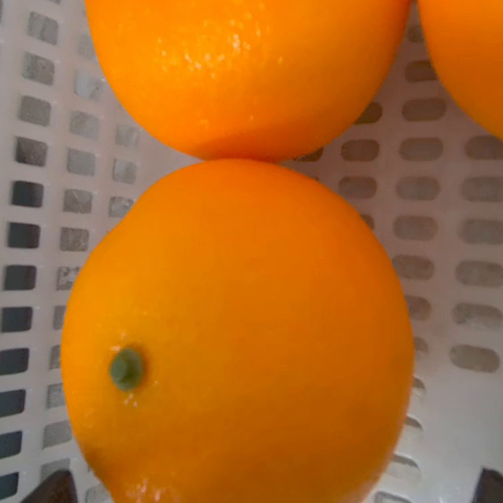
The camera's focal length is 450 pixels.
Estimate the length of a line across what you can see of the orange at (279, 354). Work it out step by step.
Actual size ≈ 6.8 cm
Edges: (60, 354), (414, 354)
Apparent size = 414 - 60 = 354 px
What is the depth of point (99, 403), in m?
0.081
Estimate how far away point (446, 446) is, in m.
0.108
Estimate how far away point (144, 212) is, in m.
0.086
